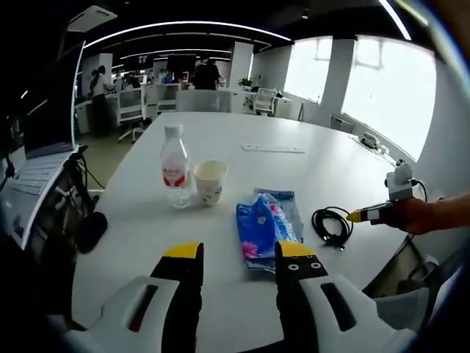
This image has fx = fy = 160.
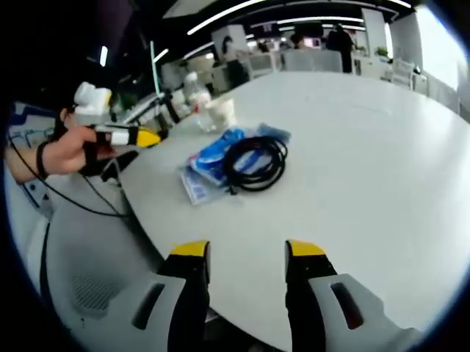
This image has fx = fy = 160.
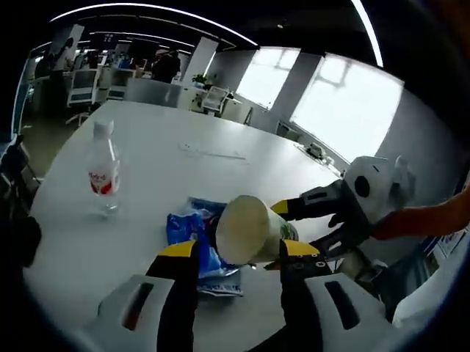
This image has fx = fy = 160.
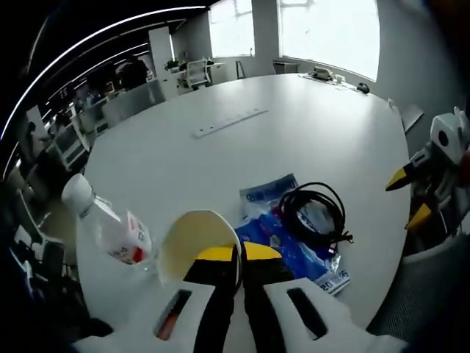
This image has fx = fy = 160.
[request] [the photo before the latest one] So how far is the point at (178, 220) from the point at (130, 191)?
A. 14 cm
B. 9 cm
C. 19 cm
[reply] A
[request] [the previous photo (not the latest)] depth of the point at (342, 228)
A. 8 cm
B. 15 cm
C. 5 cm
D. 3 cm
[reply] B
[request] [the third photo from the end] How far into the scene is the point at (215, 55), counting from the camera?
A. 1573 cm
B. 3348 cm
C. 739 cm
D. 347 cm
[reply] D
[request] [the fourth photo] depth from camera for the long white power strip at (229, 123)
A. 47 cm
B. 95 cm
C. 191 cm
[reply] A
